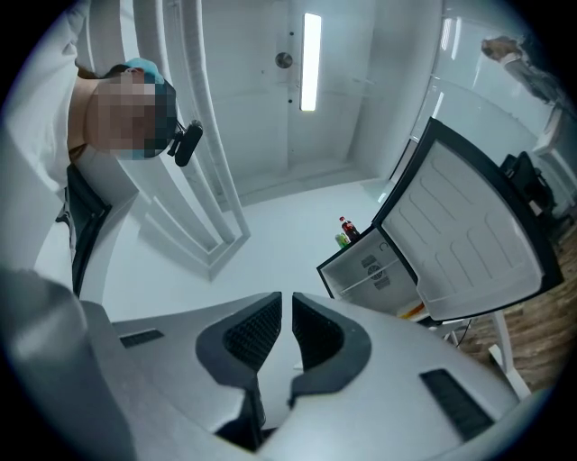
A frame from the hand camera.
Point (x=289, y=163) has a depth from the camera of 2.38 metres.
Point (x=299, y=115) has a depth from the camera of 1.73 metres.
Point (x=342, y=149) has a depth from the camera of 2.47 metres.
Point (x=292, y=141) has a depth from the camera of 2.05 metres.
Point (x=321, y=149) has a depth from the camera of 2.35 metres.
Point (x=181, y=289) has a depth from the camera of 0.80 metres.
